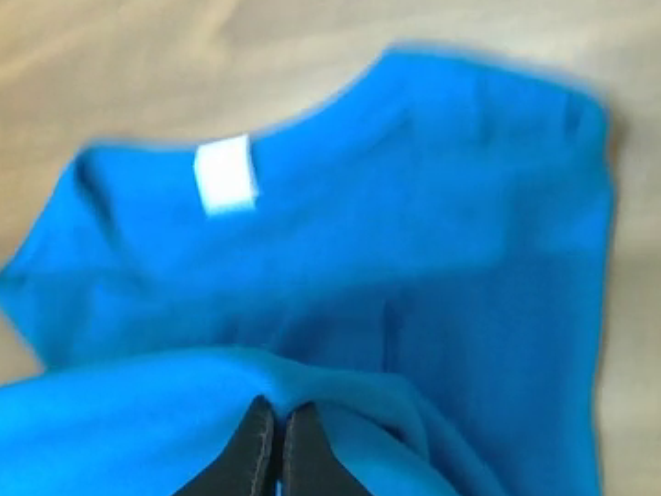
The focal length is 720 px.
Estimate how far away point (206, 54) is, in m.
0.28
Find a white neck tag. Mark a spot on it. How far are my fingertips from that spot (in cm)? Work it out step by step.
Where the fingertips would meet: pixel (284, 413), depth ≈ 14.9 cm
White neck tag: pixel (224, 175), depth ≈ 28.5 cm
Forward = object depth - fingertip depth = 28.5 - 14.9 = 13.6 cm
Right of the fingertips ≈ -2.9 cm
Down from the fingertips ≈ -7.6 cm
Distance = √(forward² + right² + down²) = √(13.6² + (-2.9)² + (-7.6)²) = 15.8 cm
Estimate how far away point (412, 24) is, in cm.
23.4
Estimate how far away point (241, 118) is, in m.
0.28
